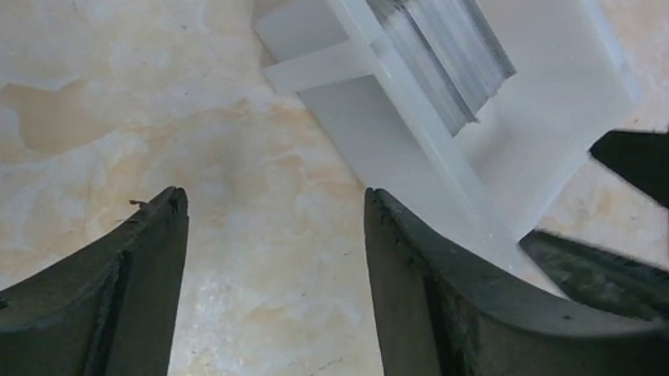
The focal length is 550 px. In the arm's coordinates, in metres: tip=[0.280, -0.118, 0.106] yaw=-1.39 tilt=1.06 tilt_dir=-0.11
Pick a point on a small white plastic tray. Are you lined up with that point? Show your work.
Small white plastic tray: at (506, 168)
Where the gripper would land, going straight down: (173, 201)
Gap right in the image ≈ 0.187 m
Gap up in the image ≈ 0.019 m
Image right, in the arm's axes = (cos(yaw), sin(yaw)) = (cos(-1.39), sin(-1.39)) = (0.180, -0.984)
Image up, in the arm's axes = (-sin(yaw), cos(yaw)) = (0.984, 0.180)
Move = gap right * image right + gap up * image up = 0.187 * (0.180, -0.984) + 0.019 * (0.984, 0.180) = (0.052, -0.181) m
Goal = tip + move = (0.280, -0.118) + (0.052, -0.181) = (0.332, -0.299) m
Length of the move = sqrt(0.052^2 + (-0.181)^2) = 0.188 m
Lined up (within 0.02 m)? 0.188 >= 0.02, so no
